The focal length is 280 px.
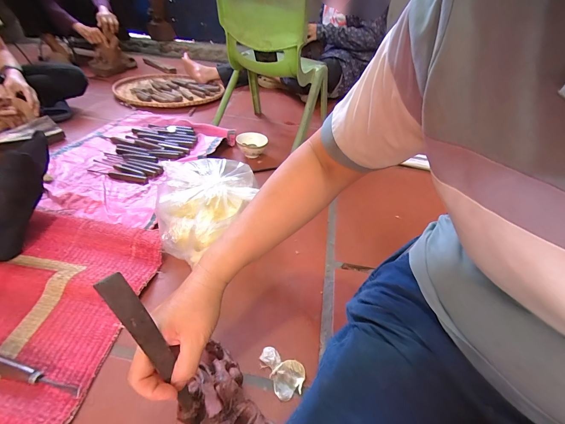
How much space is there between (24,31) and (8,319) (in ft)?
5.341

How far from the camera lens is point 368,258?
739 mm

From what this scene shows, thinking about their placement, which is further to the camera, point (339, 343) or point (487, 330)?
point (339, 343)

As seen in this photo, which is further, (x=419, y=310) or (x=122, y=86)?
(x=122, y=86)

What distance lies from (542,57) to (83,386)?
0.606m

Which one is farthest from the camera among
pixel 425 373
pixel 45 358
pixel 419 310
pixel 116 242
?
pixel 116 242

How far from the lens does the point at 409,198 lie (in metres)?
0.780

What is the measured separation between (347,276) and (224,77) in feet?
4.371

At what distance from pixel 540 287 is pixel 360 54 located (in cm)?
140.0

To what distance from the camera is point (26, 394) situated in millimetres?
394

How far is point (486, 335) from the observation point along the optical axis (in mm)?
259

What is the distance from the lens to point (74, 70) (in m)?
0.964

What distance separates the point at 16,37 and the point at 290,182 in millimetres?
1904

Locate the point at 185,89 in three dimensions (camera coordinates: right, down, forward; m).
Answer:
(-0.466, -0.585, 1.350)

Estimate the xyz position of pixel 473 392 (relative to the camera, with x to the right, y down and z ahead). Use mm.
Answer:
(179, 169, 264)

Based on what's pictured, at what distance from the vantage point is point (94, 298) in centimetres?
50.6

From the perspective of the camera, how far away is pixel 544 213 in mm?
181

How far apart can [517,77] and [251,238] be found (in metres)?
0.257

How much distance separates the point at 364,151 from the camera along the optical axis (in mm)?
278

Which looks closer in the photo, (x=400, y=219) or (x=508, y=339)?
(x=508, y=339)

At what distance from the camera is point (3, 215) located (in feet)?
1.716

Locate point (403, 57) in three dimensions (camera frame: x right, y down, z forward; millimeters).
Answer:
(94, -120, 218)

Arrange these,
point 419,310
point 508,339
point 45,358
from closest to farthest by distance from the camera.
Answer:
1. point 508,339
2. point 419,310
3. point 45,358
